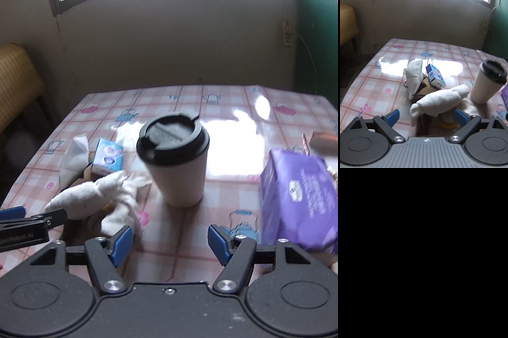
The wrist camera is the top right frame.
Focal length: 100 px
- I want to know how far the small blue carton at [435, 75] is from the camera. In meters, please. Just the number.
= 0.265
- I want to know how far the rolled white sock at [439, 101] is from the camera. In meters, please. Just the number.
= 0.164
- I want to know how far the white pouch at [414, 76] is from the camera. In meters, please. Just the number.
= 0.230
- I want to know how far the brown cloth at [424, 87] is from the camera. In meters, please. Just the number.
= 0.242
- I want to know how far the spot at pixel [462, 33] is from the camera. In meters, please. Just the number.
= 0.998
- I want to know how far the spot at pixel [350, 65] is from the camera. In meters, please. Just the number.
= 1.020
